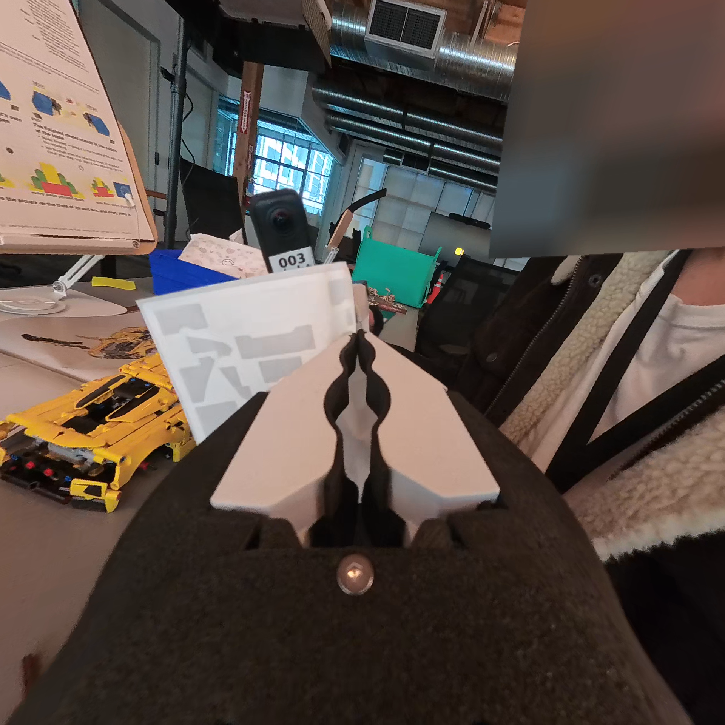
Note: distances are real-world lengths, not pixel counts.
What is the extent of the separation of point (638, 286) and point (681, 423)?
0.131 m

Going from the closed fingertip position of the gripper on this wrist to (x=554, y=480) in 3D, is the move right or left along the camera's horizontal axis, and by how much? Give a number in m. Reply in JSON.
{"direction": "right", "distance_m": 0.161}

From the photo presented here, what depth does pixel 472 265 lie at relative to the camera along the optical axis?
4.892 feet

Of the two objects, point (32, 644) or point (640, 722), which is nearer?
point (640, 722)

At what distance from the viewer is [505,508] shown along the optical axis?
6.4cm

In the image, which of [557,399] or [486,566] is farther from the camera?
[557,399]

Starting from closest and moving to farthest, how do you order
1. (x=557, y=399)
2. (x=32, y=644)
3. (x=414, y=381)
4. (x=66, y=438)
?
(x=414, y=381)
(x=32, y=644)
(x=66, y=438)
(x=557, y=399)

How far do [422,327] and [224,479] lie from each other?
1.508m

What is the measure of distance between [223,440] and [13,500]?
29.7 centimetres

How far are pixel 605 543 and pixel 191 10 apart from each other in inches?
44.73

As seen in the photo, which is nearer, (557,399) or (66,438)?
(66,438)

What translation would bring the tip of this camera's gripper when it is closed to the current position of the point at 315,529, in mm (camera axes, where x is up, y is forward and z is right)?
(-156, 105, -40)

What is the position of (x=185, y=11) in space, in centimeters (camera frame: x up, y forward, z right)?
(76.2, 66.0, -38.4)

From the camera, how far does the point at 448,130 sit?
4.733 m

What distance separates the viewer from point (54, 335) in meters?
0.413

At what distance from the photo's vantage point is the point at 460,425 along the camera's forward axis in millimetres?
83

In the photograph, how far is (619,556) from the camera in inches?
7.31

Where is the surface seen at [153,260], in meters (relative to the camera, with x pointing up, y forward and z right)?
(0.228, 0.680, -0.467)

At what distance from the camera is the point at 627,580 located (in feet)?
0.592

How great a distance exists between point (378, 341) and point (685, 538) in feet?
0.651

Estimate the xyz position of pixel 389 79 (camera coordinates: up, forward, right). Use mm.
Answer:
(4210, 4519, 395)

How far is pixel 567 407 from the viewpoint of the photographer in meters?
0.275

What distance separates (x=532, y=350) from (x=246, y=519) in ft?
1.018

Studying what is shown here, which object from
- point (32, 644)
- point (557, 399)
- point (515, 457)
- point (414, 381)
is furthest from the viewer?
point (557, 399)

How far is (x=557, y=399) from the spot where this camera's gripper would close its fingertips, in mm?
236

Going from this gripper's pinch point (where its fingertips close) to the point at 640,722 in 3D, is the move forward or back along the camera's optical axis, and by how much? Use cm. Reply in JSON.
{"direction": "back", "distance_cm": 11.6}

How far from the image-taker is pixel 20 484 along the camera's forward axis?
0.779 ft
